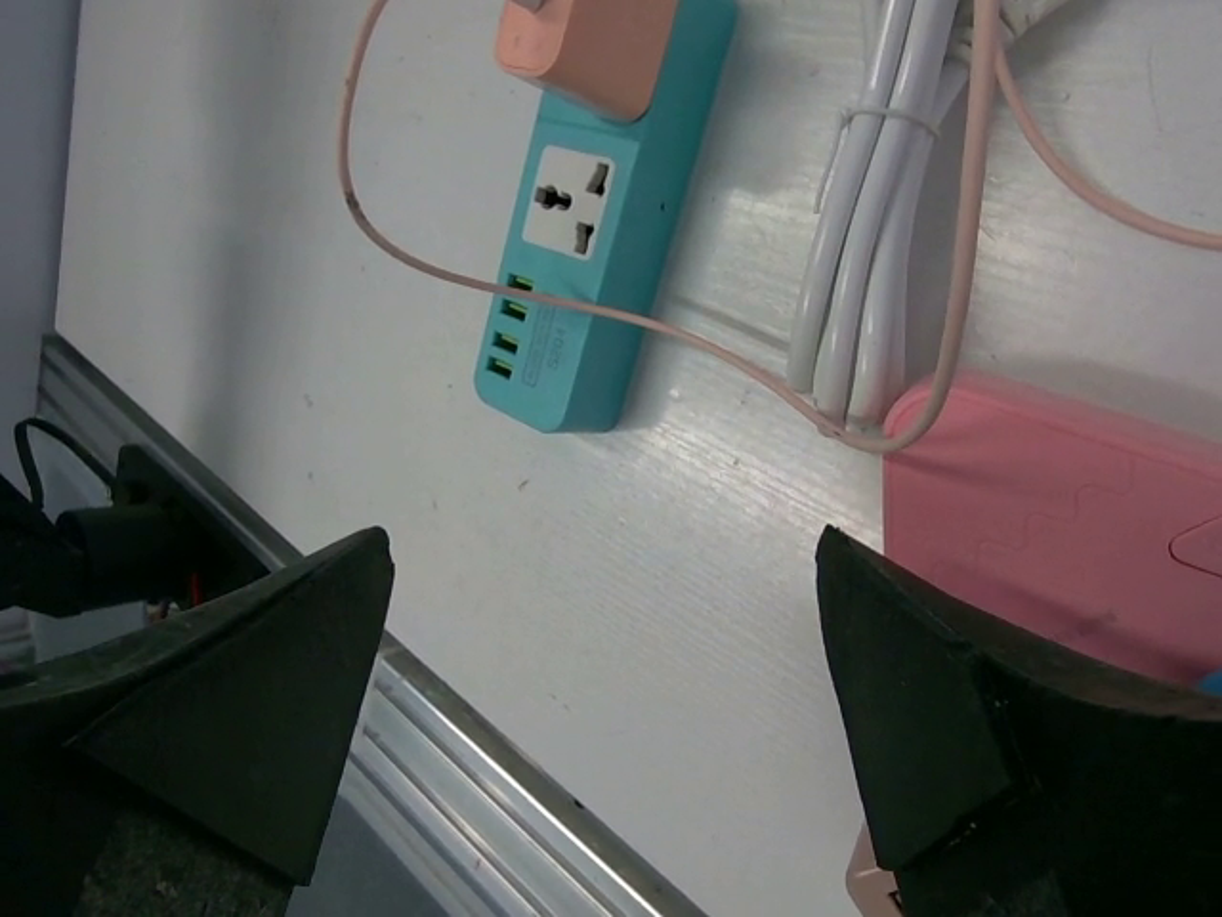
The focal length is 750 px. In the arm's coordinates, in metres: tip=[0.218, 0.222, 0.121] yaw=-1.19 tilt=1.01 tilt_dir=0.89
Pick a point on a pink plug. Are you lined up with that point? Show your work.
Pink plug: pixel (596, 52)
Where the gripper would land if lowered straight down: (827, 502)
Offset right in the image ≈ -0.041 m
Offset up in the image ≈ 0.127 m
Image right, in the arm's axes = (cos(yaw), sin(yaw)) = (cos(-1.19), sin(-1.19)) = (0.372, -0.928)
Image up, in the arm's axes = (-sin(yaw), cos(yaw)) = (0.928, 0.372)
Move = offset right × image right + offset up × image up = -0.041 × (0.372, -0.928) + 0.127 × (0.928, 0.372) = (0.103, 0.085) m
Goal = tip + move = (0.218, 0.222) + (0.103, 0.085) = (0.321, 0.307) m
Length of the move = √(0.103² + 0.085²) = 0.134 m
Lined up (within 0.02 m)? 0.134 ≥ 0.02, so no
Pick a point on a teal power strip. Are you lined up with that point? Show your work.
Teal power strip: pixel (604, 182)
Where the gripper would land if lowered straight down: (827, 502)
Offset right in the image ≈ -0.067 m
Offset up in the image ≈ 0.105 m
Image right, in the arm's axes = (cos(yaw), sin(yaw)) = (cos(-1.19), sin(-1.19)) = (0.372, -0.928)
Image up, in the arm's axes = (-sin(yaw), cos(yaw)) = (0.928, 0.372)
Move = offset right × image right + offset up × image up = -0.067 × (0.372, -0.928) + 0.105 × (0.928, 0.372) = (0.073, 0.101) m
Goal = tip + move = (0.218, 0.222) + (0.073, 0.101) = (0.291, 0.323) m
Length of the move = √(0.073² + 0.101²) = 0.125 m
Lined up (within 0.02 m)? 0.125 ≥ 0.02, so no
